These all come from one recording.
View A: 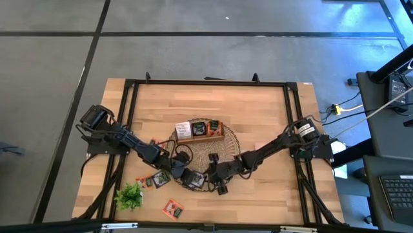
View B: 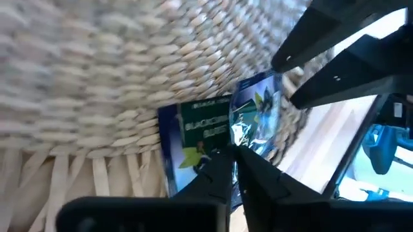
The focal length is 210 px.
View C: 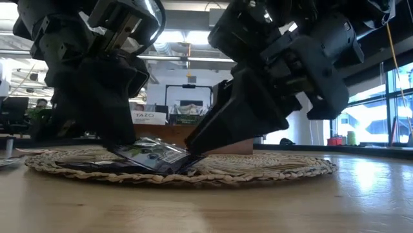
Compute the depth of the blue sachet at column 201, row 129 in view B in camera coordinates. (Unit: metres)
0.118
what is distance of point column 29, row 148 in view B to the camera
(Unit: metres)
0.075
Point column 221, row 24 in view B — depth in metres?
0.122
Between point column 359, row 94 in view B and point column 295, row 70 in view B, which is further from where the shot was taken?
point column 295, row 70 in view B
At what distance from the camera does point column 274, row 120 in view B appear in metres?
0.161
